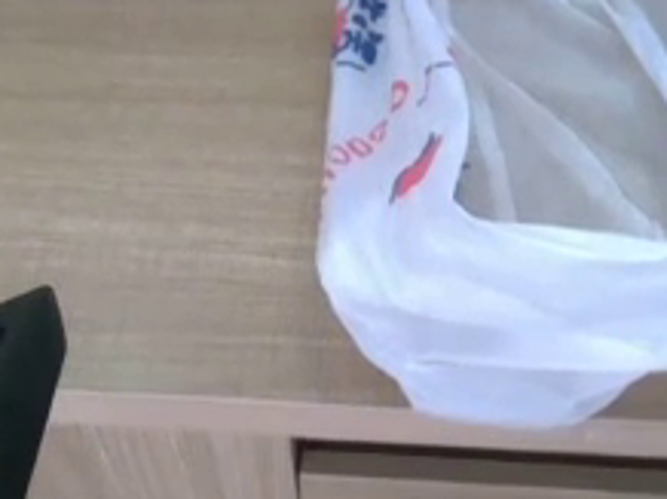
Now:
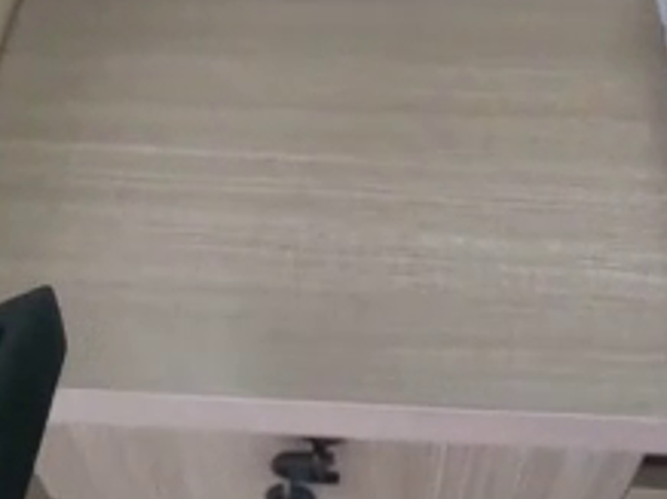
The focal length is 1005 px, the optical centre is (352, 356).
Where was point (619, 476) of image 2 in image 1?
[278, 461]
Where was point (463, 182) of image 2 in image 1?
[115, 168]
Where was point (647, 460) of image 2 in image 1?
[298, 445]
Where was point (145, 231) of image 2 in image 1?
out of view
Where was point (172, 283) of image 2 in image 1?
out of view
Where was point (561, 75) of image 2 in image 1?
[241, 63]
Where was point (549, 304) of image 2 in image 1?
[169, 287]
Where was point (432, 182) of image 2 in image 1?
[85, 168]
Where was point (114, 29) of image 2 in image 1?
out of view
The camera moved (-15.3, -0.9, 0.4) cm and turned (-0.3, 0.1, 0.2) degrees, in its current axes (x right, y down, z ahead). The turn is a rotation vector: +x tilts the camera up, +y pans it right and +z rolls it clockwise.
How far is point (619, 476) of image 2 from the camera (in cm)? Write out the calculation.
Same point in image 1: (278, 461)
Lens distortion: small
With the camera's turn undone = (278, 461) rotated by (0.3, -0.1, -0.2) degrees = (277, 456)
Parallax in x = 277 - 619 = -342 px
Pixels from centre = 277 - 352 = -75 px
Depth = (focal length · move right - pixels from centre · move ahead) / parallax = (1005 · (-15.3) - (-75) · 0.4) / (-342) = (-15376.5 - (-30)) / (-342) = -15346.5 / (-342) = 44.9 cm
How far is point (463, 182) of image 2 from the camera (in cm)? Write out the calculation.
Same point in image 1: (115, 168)
Lens distortion: small
With the camera's turn undone = (115, 168) rotated by (0.3, -0.1, -0.2) degrees = (112, 163)
Parallax in x = 112 - 463 = -351 px
Pixels from centre = 112 - 352 = -240 px
Depth = (focal length · move right - pixels from centre · move ahead) / parallax = (1005 · (-15.3) - (-240) · 0.4) / (-351) = (-15376.5 - (-96)) / (-351) = -15280.5 / (-351) = 43.5 cm
